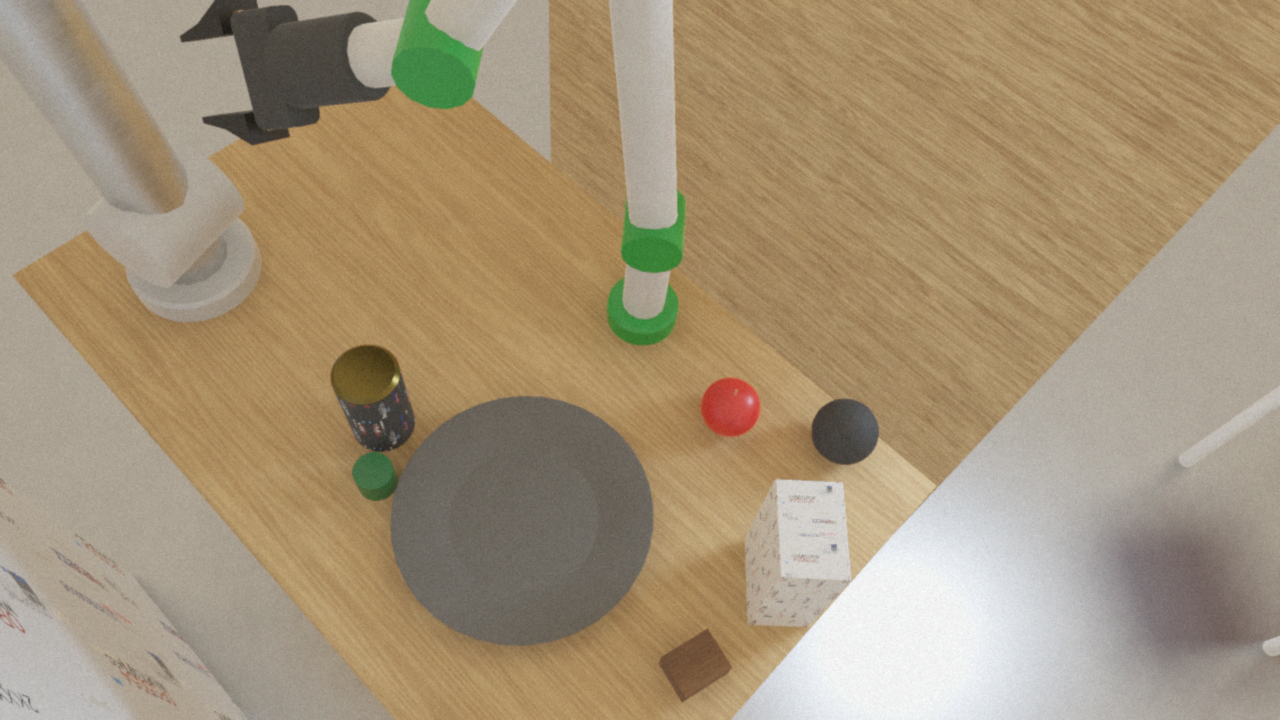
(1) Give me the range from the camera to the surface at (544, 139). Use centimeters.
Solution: 226.0
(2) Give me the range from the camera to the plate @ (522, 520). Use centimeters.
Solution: 99.3
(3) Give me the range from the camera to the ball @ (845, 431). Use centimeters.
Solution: 99.8
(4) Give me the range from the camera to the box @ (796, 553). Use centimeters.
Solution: 82.9
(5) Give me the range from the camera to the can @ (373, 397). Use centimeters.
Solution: 91.9
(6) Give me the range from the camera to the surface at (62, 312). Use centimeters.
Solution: 107.4
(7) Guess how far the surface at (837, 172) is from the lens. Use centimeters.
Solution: 127.7
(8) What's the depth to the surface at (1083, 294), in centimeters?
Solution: 110.5
